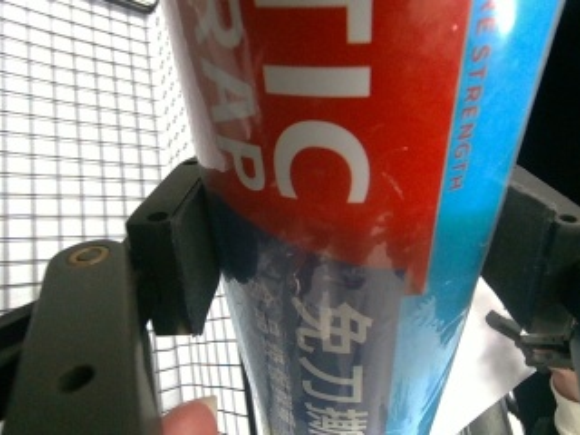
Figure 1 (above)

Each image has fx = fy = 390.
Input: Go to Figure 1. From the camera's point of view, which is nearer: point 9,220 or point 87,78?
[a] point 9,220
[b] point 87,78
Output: a
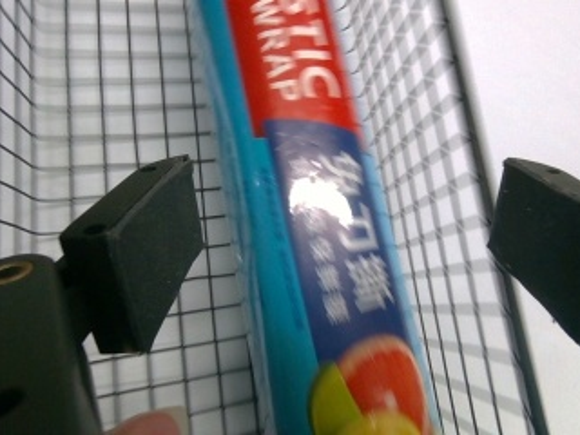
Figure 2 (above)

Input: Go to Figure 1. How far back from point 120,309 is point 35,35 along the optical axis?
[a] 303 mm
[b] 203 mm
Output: a
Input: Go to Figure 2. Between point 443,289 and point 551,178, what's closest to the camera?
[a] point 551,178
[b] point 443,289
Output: a
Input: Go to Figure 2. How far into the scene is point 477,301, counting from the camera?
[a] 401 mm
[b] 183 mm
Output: b
